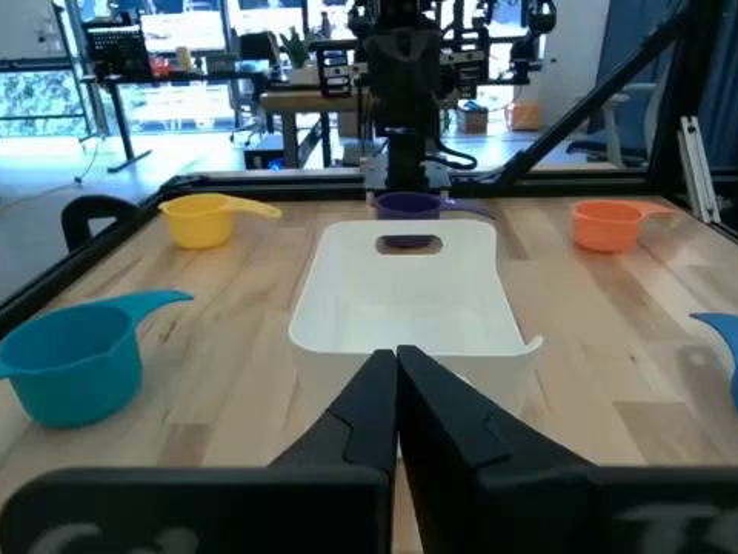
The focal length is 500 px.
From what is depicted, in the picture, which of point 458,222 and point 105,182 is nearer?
point 458,222

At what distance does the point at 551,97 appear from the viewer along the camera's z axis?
3.745m

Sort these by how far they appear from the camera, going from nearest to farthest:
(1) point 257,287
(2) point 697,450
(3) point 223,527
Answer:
(3) point 223,527 < (2) point 697,450 < (1) point 257,287

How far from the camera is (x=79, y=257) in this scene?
581 mm

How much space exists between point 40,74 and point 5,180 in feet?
3.160

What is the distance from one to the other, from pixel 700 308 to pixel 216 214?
53.8 cm

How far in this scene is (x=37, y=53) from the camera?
152.32 inches

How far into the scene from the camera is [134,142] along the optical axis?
3933 mm

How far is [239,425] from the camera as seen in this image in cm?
33.8

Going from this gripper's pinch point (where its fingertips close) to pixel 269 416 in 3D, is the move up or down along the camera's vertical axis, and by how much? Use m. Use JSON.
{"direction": "down", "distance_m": 0.078}

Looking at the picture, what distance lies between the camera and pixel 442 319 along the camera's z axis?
0.450m

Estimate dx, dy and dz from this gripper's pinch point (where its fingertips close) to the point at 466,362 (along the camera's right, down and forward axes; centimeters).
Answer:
(4.6, 2.5, 15.3)

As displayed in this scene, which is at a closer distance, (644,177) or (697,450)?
(697,450)

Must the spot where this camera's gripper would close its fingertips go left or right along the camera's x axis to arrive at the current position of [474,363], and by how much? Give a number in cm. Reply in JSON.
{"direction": "right", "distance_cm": 5.0}

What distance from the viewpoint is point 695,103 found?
67.8cm

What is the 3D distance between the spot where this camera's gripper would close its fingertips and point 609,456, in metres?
0.272

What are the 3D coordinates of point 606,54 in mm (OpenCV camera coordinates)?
(1641, -1539, 3517)

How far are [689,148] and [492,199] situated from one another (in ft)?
0.842

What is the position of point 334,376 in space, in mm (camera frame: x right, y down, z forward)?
(-19, 55, 274)

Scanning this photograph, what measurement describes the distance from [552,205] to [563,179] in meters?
0.054

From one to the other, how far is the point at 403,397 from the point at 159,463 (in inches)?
11.05

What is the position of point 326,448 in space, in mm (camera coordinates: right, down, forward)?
(-5, 22, 62)

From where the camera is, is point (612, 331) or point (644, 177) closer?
point (612, 331)

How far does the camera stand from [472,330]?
434 mm

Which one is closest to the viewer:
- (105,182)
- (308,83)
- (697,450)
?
(697,450)

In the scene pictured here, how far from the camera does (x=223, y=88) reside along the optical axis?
12.269 ft
